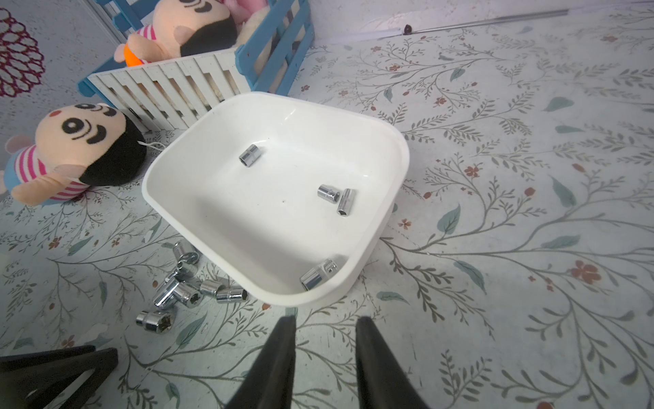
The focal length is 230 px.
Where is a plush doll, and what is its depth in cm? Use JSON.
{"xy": [194, 26], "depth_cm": 31.2}
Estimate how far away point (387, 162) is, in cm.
21.3
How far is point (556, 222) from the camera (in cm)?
18.7
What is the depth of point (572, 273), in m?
0.167
